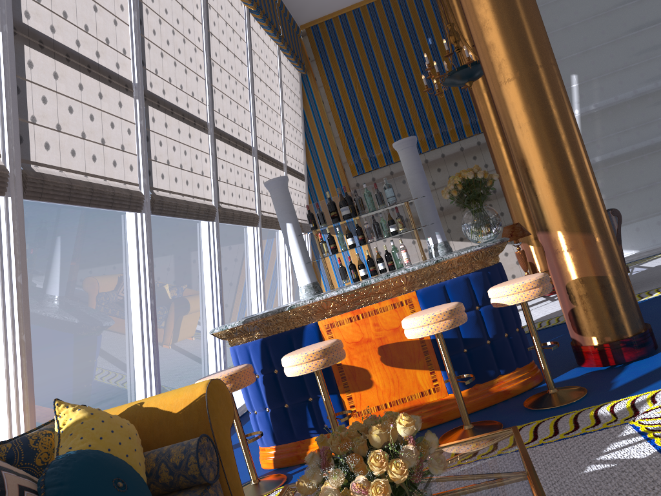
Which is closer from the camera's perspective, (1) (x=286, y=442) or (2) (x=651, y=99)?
(1) (x=286, y=442)

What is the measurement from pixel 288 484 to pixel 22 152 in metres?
2.55

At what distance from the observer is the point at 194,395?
109 inches

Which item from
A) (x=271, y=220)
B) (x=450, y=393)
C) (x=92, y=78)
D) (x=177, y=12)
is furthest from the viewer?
(x=271, y=220)

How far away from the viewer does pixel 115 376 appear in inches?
931

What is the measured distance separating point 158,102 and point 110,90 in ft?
2.53

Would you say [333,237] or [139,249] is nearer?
[139,249]

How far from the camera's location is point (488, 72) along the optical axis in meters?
4.17

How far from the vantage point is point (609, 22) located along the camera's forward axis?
9668 mm

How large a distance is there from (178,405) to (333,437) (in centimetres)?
132

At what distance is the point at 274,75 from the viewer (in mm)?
9013

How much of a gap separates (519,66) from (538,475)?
2713 millimetres

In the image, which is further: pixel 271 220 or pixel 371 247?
pixel 271 220

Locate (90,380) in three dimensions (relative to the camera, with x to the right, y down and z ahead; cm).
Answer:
(-1004, 504, 2281)

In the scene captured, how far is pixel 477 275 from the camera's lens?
158 inches

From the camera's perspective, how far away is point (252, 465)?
3.67 meters

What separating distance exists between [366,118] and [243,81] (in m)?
3.38

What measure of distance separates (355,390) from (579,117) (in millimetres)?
7786

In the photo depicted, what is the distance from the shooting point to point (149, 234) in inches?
189

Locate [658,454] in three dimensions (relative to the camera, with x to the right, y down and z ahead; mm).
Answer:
(1340, 851, 2427)

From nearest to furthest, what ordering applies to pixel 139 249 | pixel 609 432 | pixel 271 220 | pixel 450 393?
1. pixel 609 432
2. pixel 450 393
3. pixel 139 249
4. pixel 271 220

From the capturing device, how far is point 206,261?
897 cm

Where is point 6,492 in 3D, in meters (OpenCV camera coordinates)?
(-1.08, 0.76, 1.83)
